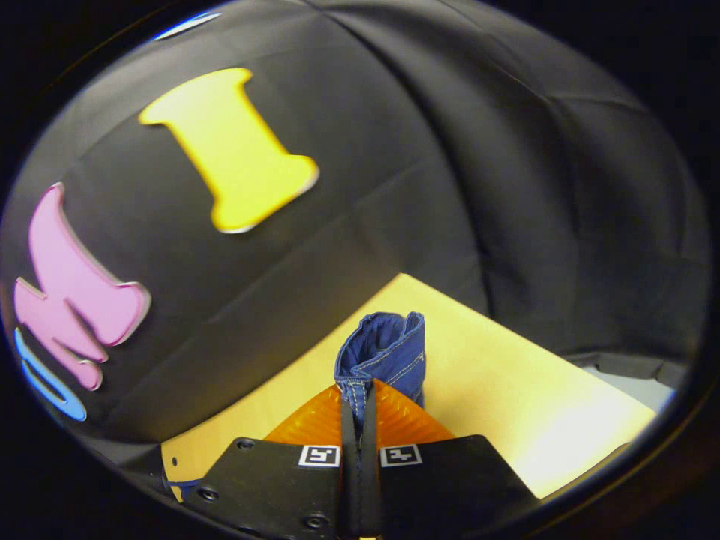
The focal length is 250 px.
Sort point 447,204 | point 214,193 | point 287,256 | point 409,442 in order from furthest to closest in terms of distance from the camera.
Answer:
1. point 447,204
2. point 287,256
3. point 214,193
4. point 409,442

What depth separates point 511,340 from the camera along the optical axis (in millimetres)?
294

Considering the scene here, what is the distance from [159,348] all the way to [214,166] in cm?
36.4

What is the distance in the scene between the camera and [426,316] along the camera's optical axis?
1.415 feet

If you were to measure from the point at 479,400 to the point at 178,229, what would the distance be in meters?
0.504

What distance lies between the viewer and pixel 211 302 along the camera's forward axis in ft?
1.095

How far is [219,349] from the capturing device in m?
0.368

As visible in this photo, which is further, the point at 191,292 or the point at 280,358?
the point at 280,358

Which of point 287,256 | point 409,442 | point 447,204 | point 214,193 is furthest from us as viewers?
point 447,204

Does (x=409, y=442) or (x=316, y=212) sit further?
(x=316, y=212)

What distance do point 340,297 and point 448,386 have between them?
0.919 ft

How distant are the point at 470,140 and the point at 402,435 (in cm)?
55.4

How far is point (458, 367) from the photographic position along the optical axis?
311 mm

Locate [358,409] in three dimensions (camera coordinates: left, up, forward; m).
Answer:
(0.000, -0.075, 0.096)

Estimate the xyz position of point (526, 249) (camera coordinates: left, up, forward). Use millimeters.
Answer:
(-424, 62, 504)

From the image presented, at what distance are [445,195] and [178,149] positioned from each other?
0.544 m

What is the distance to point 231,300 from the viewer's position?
1.156 ft

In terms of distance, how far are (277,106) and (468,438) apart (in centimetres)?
43.7

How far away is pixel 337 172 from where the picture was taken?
1.202 feet

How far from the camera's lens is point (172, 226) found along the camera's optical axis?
260mm

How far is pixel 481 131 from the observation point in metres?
0.369

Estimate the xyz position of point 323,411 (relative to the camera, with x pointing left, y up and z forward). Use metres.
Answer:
(0.017, -0.075, 0.093)

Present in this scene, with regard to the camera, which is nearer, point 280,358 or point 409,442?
point 409,442
